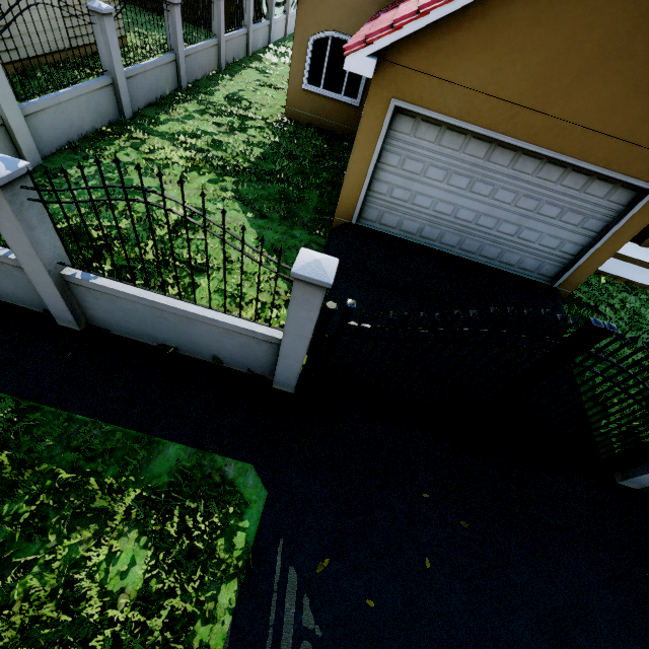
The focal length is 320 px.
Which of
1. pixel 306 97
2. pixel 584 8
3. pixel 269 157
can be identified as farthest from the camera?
pixel 306 97

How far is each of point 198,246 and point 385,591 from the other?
6.38m

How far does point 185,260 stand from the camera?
6.27m

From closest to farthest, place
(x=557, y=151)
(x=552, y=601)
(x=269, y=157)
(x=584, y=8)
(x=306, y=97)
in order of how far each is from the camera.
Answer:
(x=552, y=601)
(x=584, y=8)
(x=557, y=151)
(x=269, y=157)
(x=306, y=97)

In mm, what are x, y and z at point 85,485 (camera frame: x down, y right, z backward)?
(1887, -2804, -3811)

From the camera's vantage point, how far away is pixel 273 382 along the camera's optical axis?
16.4ft

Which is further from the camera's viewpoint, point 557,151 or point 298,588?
point 557,151

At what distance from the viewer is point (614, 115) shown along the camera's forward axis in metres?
5.31

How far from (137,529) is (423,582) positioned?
3.42 metres

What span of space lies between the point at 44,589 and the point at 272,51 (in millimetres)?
22185

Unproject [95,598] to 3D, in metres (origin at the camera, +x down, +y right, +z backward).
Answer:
(2.74, -2.28, -3.24)

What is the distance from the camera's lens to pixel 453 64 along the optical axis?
5.24 metres

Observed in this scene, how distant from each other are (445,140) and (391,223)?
196cm

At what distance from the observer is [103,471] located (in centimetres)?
393

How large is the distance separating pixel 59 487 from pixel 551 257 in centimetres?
965

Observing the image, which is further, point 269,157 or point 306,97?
point 306,97

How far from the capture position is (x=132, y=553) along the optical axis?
3.54 m

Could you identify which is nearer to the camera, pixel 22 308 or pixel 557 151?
pixel 22 308

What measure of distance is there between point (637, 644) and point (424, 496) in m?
2.97

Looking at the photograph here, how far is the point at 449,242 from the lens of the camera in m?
7.65

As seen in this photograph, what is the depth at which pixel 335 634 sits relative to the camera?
3.48m

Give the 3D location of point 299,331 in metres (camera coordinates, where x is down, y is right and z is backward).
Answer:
(0.08, -0.30, -3.96)

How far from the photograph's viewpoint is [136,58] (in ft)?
40.5
